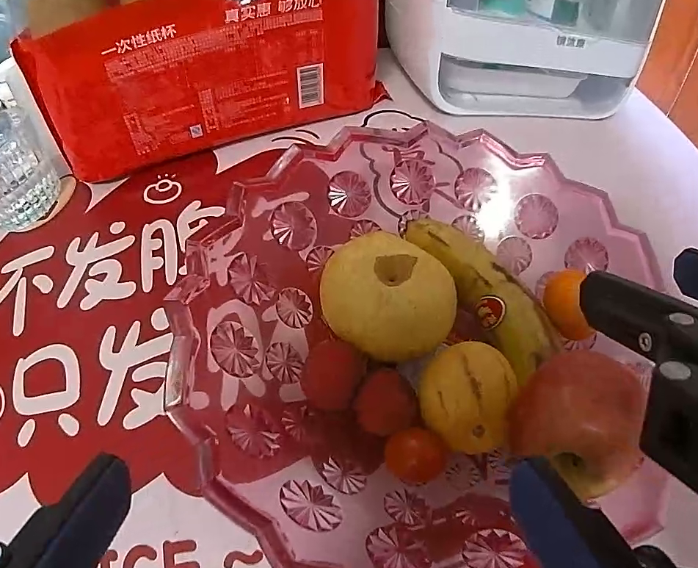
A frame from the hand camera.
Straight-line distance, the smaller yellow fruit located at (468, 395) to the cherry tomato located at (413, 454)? In the real scene, the smaller yellow fruit located at (468, 395) and the cherry tomato located at (413, 454) are separated by 3.7 cm, point to point.
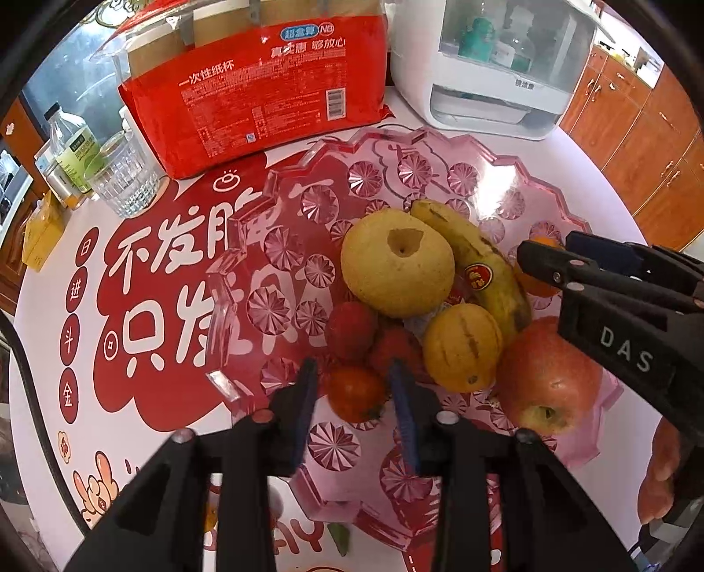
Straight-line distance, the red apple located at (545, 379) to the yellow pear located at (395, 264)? In the real scene, the red apple located at (545, 379) and the yellow pear located at (395, 264) are separated by 9.7 cm, point to point.
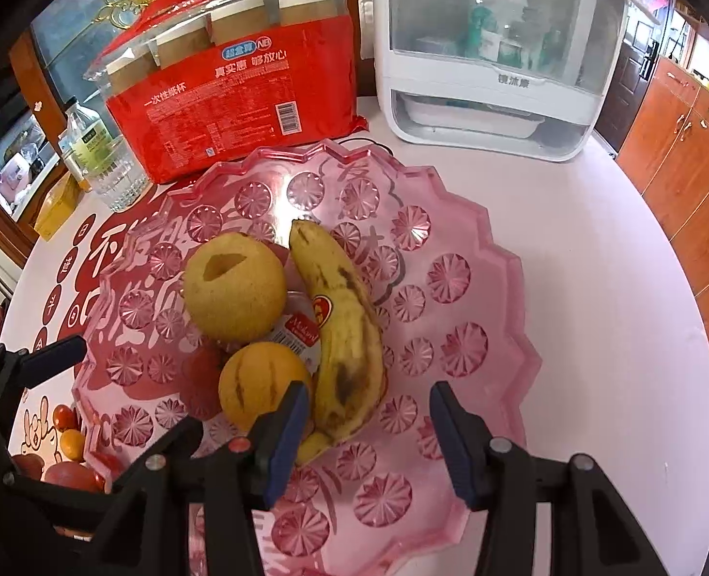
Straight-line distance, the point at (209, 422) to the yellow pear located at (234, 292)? In the real scene, the point at (209, 422) and the yellow pear located at (234, 292) are separated by 8.7 cm, point to point.
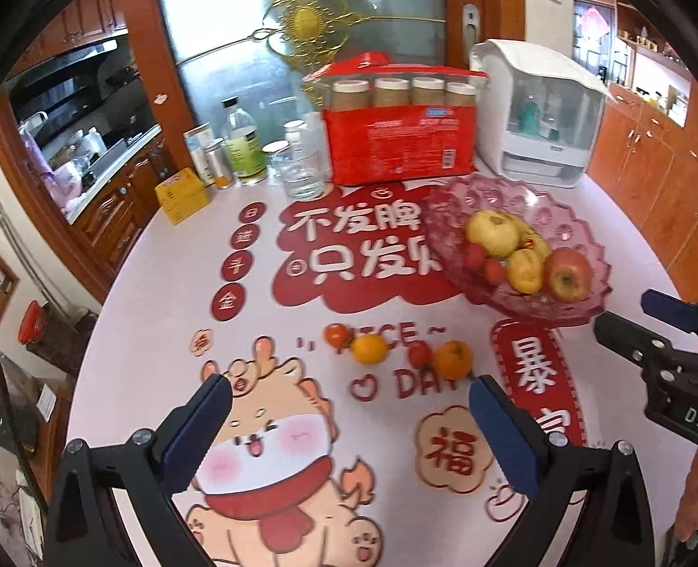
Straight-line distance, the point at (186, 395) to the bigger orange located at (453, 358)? In the real scene, the point at (186, 395) and the bigger orange located at (453, 358) are separated by 29.9 cm, point to point.
